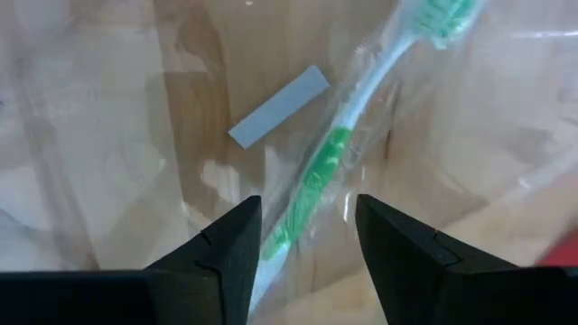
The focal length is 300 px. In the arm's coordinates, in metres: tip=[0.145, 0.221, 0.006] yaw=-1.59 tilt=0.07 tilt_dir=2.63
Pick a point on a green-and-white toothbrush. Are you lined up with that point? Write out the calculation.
Green-and-white toothbrush: at (348, 135)
Where the gripper would land: (314, 195)
Gap right in the picture ≈ 0.013 m
Gap up in the picture ≈ 0.024 m
Picture right, in the arm's axes = (cos(yaw), sin(yaw)) = (cos(-1.59), sin(-1.59)) = (-0.019, -1.000)
Picture up, in the arm's axes = (-sin(yaw), cos(yaw)) = (1.000, -0.019)
Move = gap right · picture right + gap up · picture up = 0.013 · (-0.019, -1.000) + 0.024 · (1.000, -0.019) = (0.024, -0.013) m
Target = tip + move = (0.145, 0.221) + (0.024, -0.013) = (0.169, 0.208) m
Length of the move = √(0.024² + (-0.013)²) = 0.027 m
Lined up (within 0.02 m)? 0.027 ≥ 0.02, so no
